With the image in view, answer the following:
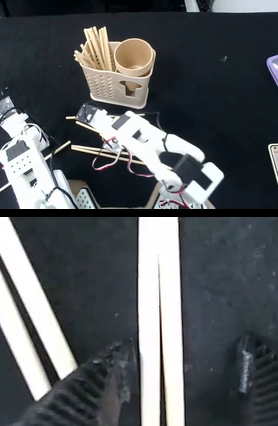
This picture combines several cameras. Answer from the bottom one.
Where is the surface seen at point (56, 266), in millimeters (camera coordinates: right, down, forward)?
(-25, -17, 118)

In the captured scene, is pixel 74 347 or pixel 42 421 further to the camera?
pixel 74 347

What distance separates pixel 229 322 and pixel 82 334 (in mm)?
47

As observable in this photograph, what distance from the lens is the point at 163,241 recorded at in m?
0.112

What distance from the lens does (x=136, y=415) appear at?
0.138m

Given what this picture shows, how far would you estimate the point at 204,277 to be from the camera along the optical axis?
0.382ft

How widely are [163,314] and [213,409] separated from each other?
1.55 inches

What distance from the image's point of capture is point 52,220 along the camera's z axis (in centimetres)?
11.2

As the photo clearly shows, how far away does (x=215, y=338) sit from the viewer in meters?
0.124

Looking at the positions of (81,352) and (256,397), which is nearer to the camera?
(256,397)

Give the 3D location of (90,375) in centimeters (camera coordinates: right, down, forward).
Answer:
(-1.4, 1.5, 11.2)

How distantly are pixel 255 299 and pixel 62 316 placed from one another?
6.1cm

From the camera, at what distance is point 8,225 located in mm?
113

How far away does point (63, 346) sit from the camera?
0.128m

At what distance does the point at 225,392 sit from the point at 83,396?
52mm

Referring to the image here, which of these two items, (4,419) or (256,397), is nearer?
(256,397)

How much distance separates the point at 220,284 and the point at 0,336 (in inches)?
2.80

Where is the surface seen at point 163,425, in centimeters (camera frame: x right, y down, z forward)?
(0.9, 3.7, 14.2)

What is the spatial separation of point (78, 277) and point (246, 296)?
0.170ft

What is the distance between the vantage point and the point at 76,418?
0.099 meters

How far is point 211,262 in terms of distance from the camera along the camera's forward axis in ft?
0.375
